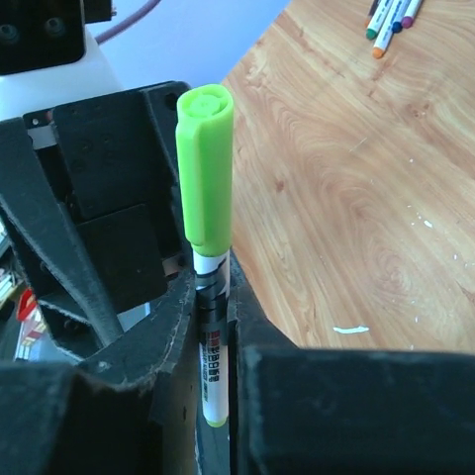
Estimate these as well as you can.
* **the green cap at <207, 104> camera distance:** 8.7 cm
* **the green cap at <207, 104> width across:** 1.2 cm
